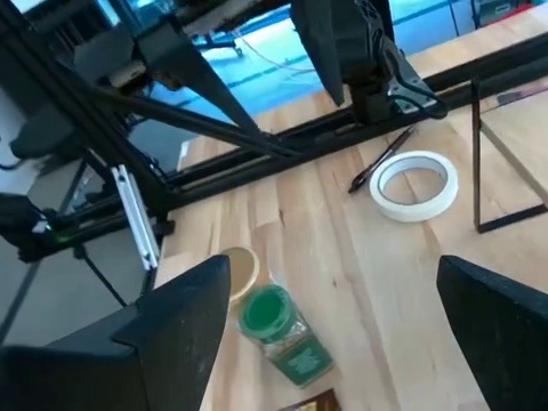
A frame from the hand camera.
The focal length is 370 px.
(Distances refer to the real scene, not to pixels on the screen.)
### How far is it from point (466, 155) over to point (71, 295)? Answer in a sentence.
The actual distance between point (466, 155) and point (71, 295) is close to 1.834m.

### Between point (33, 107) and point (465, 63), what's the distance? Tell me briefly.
From point (33, 107) to point (465, 63) it is 2.701m.

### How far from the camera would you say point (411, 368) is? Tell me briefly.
Measured from the camera, point (411, 368) is 0.314m away.

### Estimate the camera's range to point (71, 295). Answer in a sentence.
From where the picture was taken, point (71, 295) is about 1.771m away.

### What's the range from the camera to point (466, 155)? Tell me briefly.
The distance between the lens and point (466, 155) is 0.443m.

